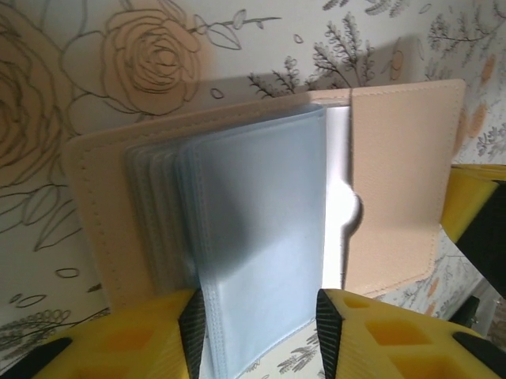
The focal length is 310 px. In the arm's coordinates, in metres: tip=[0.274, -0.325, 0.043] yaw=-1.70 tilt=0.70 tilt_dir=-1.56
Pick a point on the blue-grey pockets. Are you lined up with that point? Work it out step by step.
Blue-grey pockets: at (261, 229)
Spot straight below the gripper: (235, 281)
Gap right in the image ≈ 0.011 m
Gap up in the image ≈ 0.017 m
Image right, in the arm's axes = (cos(yaw), sin(yaw)) = (cos(-1.70), sin(-1.70)) = (-0.129, -0.992)
Image up, in the arm's axes = (-sin(yaw), cos(yaw)) = (0.992, -0.129)
Move = gap right × image right + gap up × image up = 0.011 × (-0.129, -0.992) + 0.017 × (0.992, -0.129) = (0.015, -0.013) m
New position = tip + move = (0.274, -0.325) + (0.015, -0.013) = (0.289, -0.338) m
Length of the move = √(0.015² + (-0.013)²) = 0.01985 m
Lined up (within 0.02 m)? 0.01985 < 0.02, so yes
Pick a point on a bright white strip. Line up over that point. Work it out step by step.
Bright white strip: at (336, 197)
Spot straight below the gripper: (235, 281)
Gap right in the image ≈ 0.057 m
Gap up in the image ≈ 0.014 m
Image right, in the arm's axes = (cos(yaw), sin(yaw)) = (cos(-1.70), sin(-1.70)) = (-0.129, -0.992)
Image up, in the arm's axes = (-sin(yaw), cos(yaw)) = (0.992, -0.129)
Move = gap right × image right + gap up × image up = 0.057 × (-0.129, -0.992) + 0.014 × (0.992, -0.129) = (0.007, -0.058) m
New position = tip + move = (0.274, -0.325) + (0.007, -0.058) = (0.281, -0.383) m
Length of the move = √(0.007² + (-0.058)²) = 0.058 m
Lined up already (within 0.02 m)? 0.058 ≥ 0.02, so no
